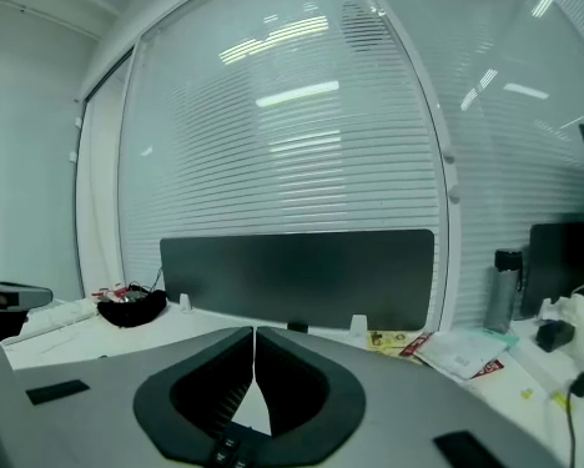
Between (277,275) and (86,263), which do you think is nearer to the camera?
(277,275)

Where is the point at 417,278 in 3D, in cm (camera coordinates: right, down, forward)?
(27.6, 9.6, 38.1)

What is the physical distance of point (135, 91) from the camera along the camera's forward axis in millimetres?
651

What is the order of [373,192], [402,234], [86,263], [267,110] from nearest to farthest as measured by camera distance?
1. [402,234]
2. [373,192]
3. [267,110]
4. [86,263]

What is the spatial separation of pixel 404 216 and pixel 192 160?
64.8 centimetres

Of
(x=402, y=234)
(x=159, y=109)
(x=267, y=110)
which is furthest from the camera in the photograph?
(x=159, y=109)

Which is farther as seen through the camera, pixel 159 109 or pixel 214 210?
pixel 159 109

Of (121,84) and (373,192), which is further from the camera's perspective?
(121,84)

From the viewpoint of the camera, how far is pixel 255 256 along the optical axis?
0.472 metres

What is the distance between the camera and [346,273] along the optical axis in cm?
41.9

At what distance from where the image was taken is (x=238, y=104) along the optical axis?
0.514 metres

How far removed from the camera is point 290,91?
18.53 inches

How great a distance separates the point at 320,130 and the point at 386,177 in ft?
0.660

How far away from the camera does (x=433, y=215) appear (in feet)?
1.303

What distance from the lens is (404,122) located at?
40.2 cm

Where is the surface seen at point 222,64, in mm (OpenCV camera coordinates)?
(-229, -635, 526)

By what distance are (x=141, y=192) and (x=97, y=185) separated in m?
0.921

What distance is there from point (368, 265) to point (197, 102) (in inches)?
29.97

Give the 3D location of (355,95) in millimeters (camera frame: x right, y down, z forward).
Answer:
(175, -356, 427)

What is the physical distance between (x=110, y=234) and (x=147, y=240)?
0.970m

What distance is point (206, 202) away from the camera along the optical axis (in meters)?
0.550

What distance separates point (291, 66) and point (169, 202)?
616 millimetres

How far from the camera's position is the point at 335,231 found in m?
0.421
